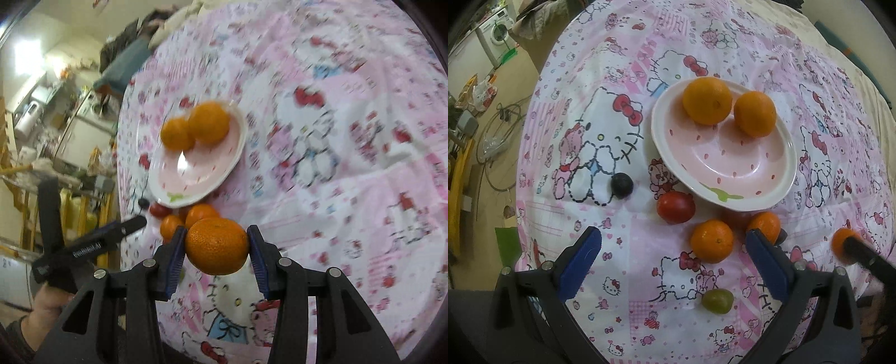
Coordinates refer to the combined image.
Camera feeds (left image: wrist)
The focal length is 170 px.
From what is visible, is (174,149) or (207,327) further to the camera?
(174,149)

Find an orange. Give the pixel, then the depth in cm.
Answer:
[217, 246], 9.2 cm

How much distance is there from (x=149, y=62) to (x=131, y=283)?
63.5 cm

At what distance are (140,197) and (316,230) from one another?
312mm

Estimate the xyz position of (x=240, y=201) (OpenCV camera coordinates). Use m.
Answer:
(0.029, 0.019, 0.208)

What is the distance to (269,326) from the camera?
12.4 cm

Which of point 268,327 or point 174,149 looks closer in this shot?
point 268,327

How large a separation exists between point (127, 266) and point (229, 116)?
1.086 feet

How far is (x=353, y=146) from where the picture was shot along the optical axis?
144 millimetres

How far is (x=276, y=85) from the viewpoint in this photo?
0.217 meters

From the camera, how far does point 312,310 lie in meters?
0.111

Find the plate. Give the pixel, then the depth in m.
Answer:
[238,157], 0.204 m

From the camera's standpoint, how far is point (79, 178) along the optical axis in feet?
5.615

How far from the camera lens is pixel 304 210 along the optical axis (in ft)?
0.518

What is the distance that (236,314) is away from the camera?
0.480 feet

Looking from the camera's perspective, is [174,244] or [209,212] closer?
[174,244]

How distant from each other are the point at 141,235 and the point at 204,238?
24.4 cm

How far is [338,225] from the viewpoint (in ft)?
0.428

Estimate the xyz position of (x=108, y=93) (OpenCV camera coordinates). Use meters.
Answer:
(-0.361, -0.310, 0.431)
